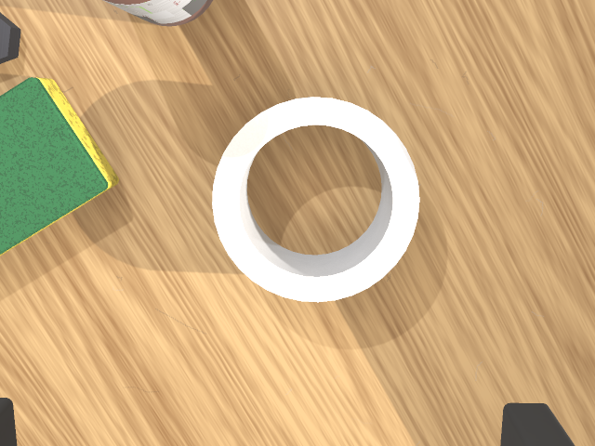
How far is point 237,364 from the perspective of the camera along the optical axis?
1.323ft

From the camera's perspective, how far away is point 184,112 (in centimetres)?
37.7

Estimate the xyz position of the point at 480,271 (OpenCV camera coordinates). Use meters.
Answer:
(0.106, 0.028, 0.392)

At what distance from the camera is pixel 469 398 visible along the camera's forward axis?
1.333 feet

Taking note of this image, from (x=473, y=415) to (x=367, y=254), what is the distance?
138mm

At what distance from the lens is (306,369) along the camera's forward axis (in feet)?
1.324

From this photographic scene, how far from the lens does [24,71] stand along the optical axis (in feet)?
1.225

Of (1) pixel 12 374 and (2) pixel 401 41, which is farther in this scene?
(1) pixel 12 374

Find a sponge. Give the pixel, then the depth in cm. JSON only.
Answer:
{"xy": [6, 177], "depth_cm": 35.6}

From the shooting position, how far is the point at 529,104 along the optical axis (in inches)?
14.74

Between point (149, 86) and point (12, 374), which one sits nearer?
point (149, 86)

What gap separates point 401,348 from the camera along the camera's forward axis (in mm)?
401

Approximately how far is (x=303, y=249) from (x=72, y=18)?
0.581 ft

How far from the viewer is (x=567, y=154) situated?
37.9 cm

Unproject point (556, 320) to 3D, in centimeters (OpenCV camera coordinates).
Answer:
(15.2, 5.7, 39.7)

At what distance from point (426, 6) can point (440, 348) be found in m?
0.195

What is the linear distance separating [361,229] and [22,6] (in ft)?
0.717
